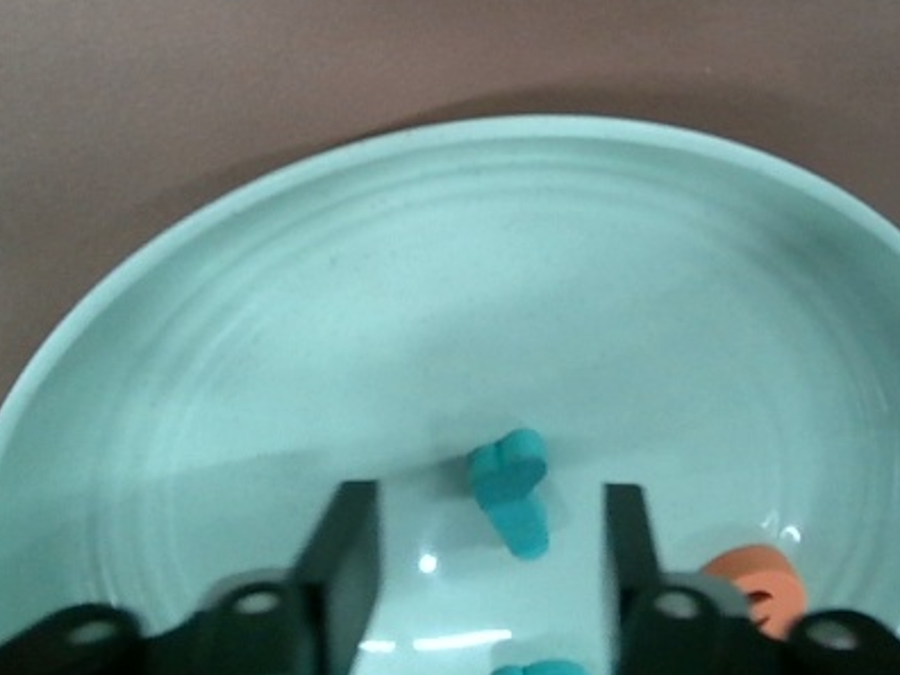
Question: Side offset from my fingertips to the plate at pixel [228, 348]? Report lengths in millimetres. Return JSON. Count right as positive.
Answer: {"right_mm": -49}

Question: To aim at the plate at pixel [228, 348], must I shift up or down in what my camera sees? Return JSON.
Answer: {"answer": "up"}

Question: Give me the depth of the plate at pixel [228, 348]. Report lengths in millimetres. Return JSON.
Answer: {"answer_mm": 162}

